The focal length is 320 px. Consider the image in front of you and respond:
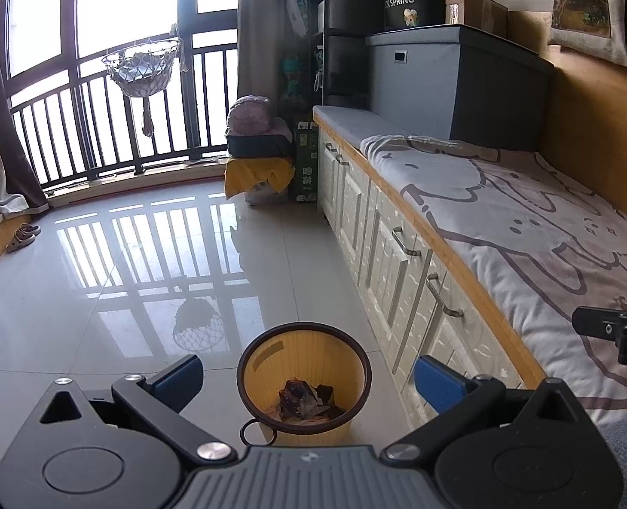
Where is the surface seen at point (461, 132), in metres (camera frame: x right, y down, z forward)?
(0.398, -0.337, 0.760)

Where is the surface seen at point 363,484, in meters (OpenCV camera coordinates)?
(0.009, 0.042, 0.047)

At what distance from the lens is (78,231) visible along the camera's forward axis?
5.130 ft

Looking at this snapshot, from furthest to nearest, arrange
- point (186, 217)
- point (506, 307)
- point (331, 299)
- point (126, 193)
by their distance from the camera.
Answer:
1. point (126, 193)
2. point (186, 217)
3. point (331, 299)
4. point (506, 307)

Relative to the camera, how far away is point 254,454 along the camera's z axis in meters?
0.056

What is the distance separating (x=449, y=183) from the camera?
559mm

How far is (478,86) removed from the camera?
0.685 m

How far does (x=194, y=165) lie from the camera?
204.7 centimetres

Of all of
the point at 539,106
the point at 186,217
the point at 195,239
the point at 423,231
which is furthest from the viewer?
the point at 186,217

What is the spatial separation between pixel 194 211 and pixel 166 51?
0.923 meters

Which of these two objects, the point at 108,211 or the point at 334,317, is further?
the point at 108,211

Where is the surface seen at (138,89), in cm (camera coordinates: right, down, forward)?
(-80.1, -78.5, 118.7)

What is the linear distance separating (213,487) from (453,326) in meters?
0.509

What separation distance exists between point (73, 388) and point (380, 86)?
1.363 meters

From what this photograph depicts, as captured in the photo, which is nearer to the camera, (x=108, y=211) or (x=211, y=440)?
(x=211, y=440)

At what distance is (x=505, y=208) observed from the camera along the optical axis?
489 millimetres

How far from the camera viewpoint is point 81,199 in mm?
1929

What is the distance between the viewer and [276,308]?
1.068m

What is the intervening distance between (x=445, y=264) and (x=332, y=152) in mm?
888

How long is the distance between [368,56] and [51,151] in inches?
90.46

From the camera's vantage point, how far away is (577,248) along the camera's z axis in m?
0.400

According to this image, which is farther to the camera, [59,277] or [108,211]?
[108,211]

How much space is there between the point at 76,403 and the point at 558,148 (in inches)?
43.89
